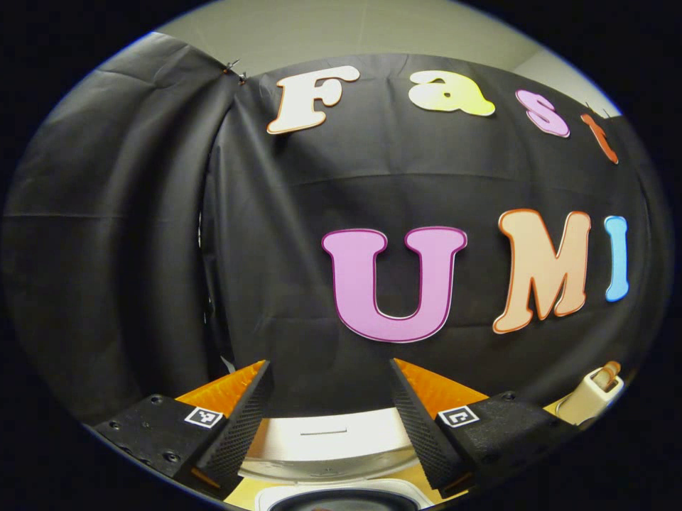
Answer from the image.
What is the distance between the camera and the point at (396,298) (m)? 0.514 metres
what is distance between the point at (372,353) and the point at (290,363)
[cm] 21.6 centimetres
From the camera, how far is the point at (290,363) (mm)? 521 millimetres
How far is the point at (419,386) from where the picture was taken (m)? 0.103 metres
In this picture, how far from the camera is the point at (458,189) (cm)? 46.5 centimetres
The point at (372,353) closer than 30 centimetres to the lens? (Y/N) N
